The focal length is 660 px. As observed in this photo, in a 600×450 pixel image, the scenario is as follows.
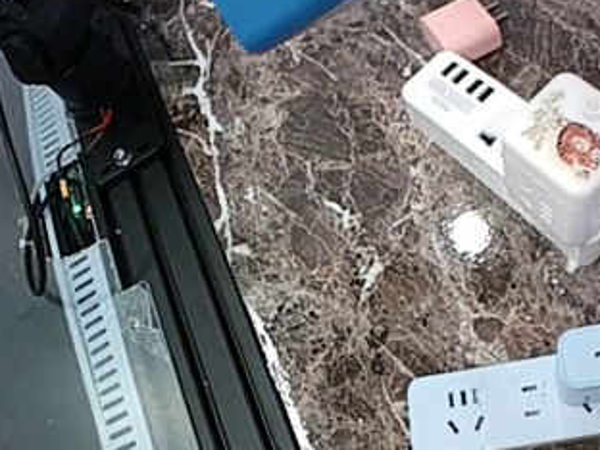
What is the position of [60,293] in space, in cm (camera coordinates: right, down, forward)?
(-18.1, 5.1, 47.6)

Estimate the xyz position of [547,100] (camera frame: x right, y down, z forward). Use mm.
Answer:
(124, -62, 313)

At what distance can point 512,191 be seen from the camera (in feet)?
1.148

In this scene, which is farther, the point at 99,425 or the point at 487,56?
the point at 487,56

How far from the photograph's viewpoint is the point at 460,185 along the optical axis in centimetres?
41.0

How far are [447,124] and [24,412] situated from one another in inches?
14.05

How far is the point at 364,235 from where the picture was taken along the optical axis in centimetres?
41.8

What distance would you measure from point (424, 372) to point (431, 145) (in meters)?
0.149

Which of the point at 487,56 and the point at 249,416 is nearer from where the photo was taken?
the point at 249,416

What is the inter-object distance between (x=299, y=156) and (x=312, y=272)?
88 millimetres

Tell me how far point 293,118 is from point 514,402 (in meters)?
0.256

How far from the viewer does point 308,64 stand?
1.618 ft

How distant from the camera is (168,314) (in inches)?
17.22

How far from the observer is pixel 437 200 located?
1.348ft

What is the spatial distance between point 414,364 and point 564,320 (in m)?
0.091

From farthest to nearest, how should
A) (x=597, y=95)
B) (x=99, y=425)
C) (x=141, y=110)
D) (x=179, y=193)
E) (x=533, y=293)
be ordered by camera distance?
(x=141, y=110), (x=179, y=193), (x=99, y=425), (x=533, y=293), (x=597, y=95)

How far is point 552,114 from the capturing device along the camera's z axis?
1.012ft

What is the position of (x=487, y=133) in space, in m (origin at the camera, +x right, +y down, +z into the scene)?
(0.113, -0.055, 0.385)

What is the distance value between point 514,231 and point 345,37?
0.664 feet

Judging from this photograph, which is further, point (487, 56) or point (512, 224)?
point (487, 56)

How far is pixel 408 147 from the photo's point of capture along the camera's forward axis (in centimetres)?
43.4

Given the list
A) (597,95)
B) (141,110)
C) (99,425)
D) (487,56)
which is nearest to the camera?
(597,95)

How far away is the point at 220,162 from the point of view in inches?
18.96
